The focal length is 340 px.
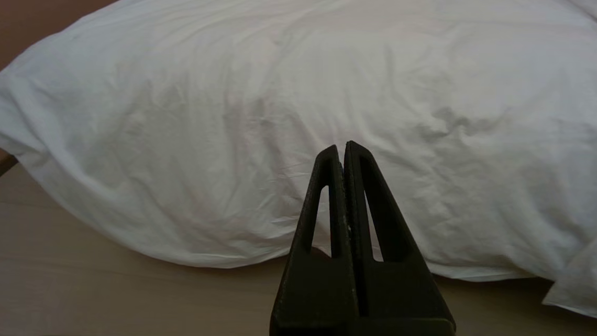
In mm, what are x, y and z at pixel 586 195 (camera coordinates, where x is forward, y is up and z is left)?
(512, -42, -449)

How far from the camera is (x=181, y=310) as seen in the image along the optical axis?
2.826 ft

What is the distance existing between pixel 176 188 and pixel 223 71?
0.242 meters

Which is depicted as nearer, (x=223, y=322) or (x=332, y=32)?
(x=332, y=32)

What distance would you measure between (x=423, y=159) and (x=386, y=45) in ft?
0.684

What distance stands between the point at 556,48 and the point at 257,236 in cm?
61.6

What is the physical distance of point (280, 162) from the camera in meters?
0.589

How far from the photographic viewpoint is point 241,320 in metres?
0.831

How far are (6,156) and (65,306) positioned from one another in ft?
2.470

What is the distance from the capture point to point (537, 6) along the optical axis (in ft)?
2.402

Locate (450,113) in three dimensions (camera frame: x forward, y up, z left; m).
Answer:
(0.533, 0.086, -0.241)

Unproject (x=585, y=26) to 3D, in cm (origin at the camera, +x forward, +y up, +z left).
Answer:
(64.0, 27.4, -55.6)

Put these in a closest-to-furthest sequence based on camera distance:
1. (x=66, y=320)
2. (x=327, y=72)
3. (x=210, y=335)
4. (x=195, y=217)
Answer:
(x=327, y=72), (x=195, y=217), (x=210, y=335), (x=66, y=320)

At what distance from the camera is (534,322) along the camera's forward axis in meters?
0.784

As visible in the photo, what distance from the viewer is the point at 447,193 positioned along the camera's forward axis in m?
0.564

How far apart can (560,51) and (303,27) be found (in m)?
0.437

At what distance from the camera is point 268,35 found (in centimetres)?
64.7

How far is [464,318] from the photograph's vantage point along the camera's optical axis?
31.59 inches

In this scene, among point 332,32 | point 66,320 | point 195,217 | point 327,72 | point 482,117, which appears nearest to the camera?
point 482,117

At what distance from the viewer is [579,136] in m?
0.497

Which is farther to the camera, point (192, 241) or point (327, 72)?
point (192, 241)

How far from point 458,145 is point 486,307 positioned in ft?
1.702
